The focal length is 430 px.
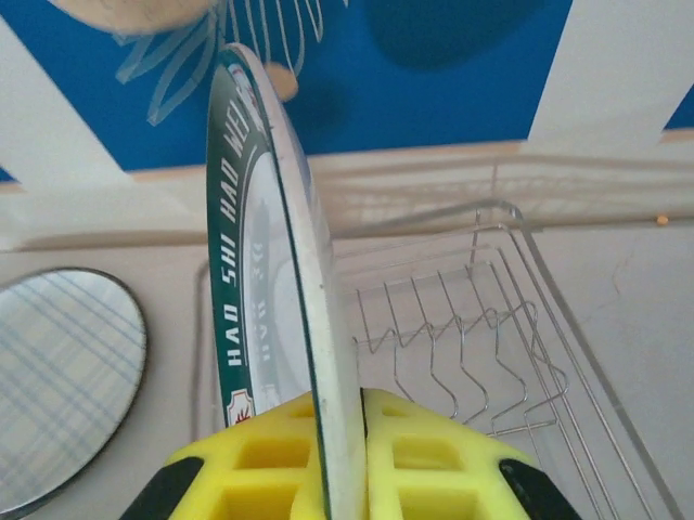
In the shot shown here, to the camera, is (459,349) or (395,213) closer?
(459,349)

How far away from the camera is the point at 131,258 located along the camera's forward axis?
21.57 inches

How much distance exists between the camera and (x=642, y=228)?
0.492 metres

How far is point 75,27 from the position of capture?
0.320 metres

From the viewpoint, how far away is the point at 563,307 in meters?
0.450

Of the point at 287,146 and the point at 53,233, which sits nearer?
the point at 287,146

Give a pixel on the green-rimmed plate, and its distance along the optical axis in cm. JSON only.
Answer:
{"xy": [266, 282], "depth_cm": 17.5}

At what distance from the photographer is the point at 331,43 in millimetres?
331

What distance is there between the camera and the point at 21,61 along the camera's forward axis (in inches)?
13.52

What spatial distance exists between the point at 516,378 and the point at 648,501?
0.445ft

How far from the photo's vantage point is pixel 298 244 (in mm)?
64

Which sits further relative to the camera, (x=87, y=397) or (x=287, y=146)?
(x=87, y=397)

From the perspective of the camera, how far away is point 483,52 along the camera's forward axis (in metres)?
0.336

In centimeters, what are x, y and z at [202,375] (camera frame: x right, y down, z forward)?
(-15.2, 12.3, 45.3)

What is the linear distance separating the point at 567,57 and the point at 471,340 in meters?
0.271

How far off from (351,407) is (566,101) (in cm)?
40.4

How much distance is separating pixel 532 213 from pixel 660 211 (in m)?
0.151

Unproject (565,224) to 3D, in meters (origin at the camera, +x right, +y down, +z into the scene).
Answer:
(0.269, -0.043, 0.517)
